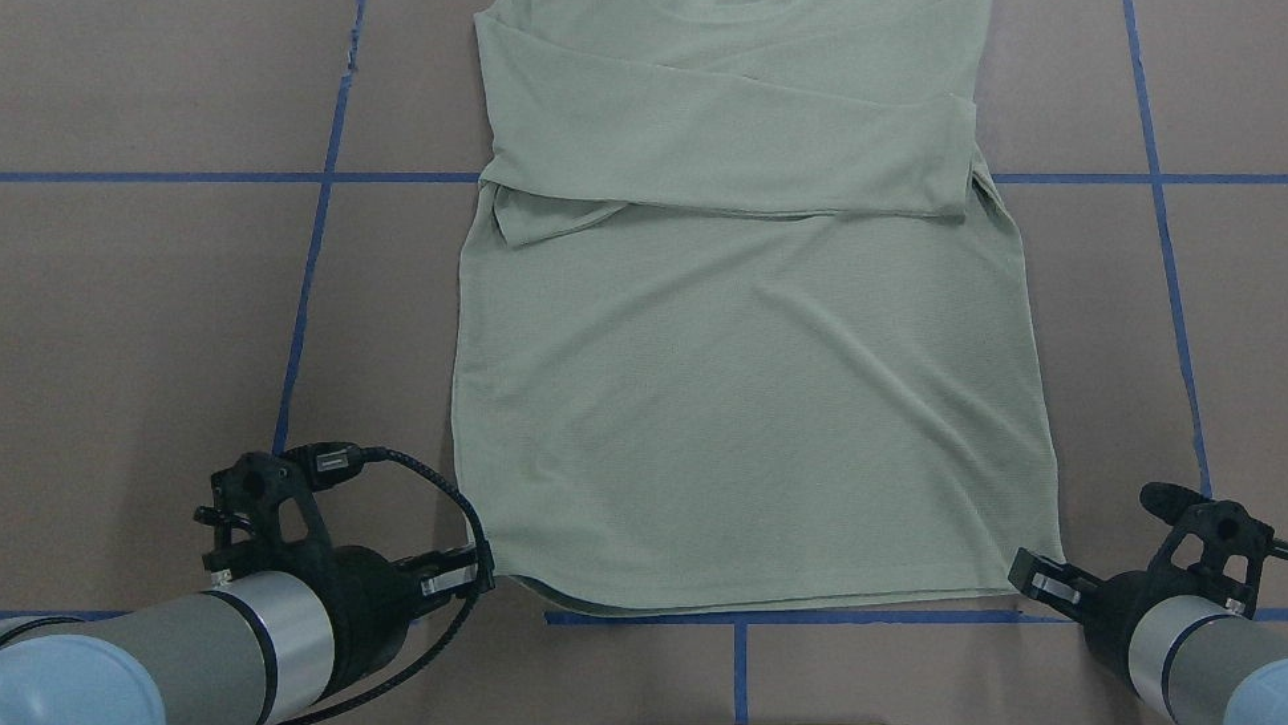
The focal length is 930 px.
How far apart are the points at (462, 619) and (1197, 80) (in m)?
0.85
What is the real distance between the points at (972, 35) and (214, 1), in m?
0.79
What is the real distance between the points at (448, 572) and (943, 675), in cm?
40.4
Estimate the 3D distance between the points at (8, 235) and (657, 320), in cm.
61.1
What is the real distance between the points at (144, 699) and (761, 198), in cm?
61.6
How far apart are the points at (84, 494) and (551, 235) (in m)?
0.45
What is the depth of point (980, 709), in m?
0.73
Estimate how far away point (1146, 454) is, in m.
0.81
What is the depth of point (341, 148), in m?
0.90
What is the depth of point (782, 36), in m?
0.95
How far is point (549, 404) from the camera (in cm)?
82.0
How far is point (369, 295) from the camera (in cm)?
85.5
